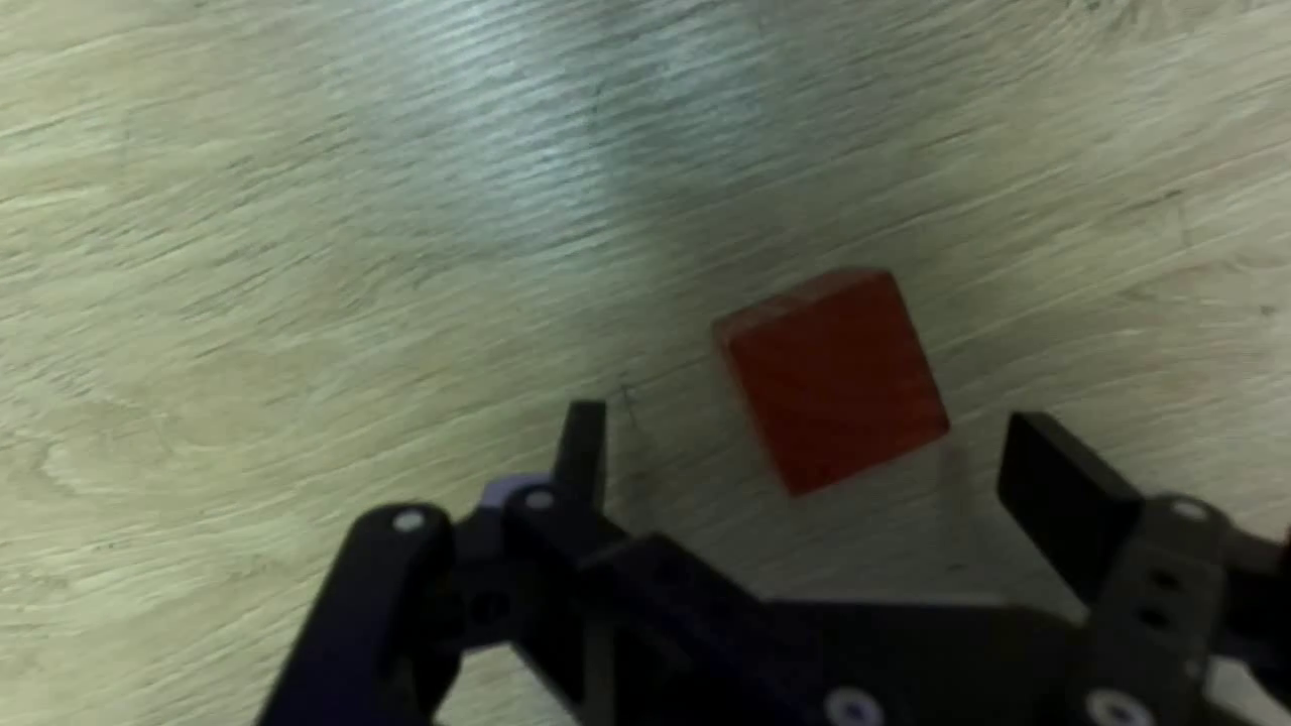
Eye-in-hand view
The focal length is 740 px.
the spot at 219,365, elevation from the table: 0 millimetres.
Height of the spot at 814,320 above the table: 26 millimetres.
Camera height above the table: 194 millimetres.
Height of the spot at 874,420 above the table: 27 millimetres.
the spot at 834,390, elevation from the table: 26 millimetres.
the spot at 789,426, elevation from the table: 25 millimetres.
